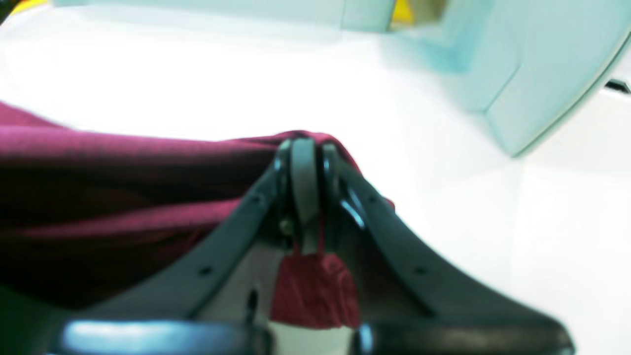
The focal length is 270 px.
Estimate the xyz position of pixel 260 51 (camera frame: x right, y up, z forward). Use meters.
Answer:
(-0.100, 0.228, 0.484)

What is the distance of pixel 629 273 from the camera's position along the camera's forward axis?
33.0 cm

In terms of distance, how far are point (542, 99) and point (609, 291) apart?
247 millimetres

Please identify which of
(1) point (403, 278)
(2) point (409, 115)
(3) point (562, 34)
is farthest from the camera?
(2) point (409, 115)

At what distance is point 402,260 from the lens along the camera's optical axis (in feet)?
0.197

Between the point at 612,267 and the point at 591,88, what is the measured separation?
8.86 inches

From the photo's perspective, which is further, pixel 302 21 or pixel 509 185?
pixel 302 21

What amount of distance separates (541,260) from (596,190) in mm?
181

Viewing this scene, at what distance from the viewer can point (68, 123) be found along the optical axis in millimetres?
353

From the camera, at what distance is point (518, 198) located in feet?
1.233

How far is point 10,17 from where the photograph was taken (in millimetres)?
452

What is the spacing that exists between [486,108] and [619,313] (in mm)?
313

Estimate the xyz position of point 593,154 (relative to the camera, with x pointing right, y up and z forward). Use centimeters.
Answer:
(45.7, 3.8, 43.8)

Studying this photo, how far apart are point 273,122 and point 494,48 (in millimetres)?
366

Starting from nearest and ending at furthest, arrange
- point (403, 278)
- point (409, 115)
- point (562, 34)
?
point (403, 278) < point (562, 34) < point (409, 115)

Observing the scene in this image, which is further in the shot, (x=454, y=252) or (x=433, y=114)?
(x=433, y=114)

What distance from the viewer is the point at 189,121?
379mm

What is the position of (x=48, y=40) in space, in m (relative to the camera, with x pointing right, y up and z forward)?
(-0.437, 0.224, 0.432)

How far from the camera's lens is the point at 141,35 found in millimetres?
467

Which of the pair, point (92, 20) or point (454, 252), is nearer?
point (454, 252)

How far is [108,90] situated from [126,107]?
4.8 centimetres

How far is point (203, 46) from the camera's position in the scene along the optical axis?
47.3 centimetres

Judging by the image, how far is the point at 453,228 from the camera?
1.113 ft
